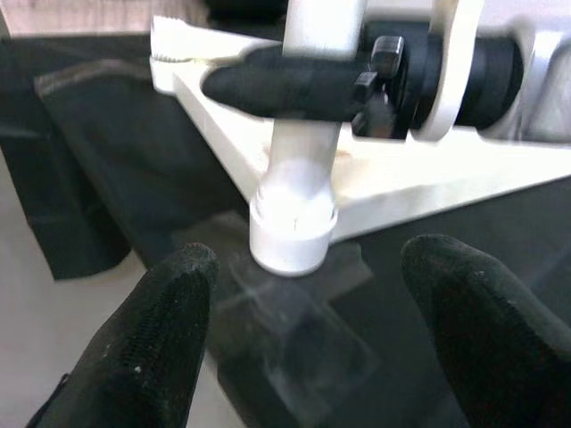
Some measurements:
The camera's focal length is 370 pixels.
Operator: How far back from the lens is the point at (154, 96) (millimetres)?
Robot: 408 millimetres, roughly.
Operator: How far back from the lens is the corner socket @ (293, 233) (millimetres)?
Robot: 204 millimetres, roughly.
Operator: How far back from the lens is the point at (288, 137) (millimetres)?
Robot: 176 millimetres, roughly.
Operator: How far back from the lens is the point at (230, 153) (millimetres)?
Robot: 286 millimetres, roughly.
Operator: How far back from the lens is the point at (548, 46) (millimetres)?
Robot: 132 millimetres, roughly.
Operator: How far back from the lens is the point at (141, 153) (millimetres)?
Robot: 314 millimetres, roughly.
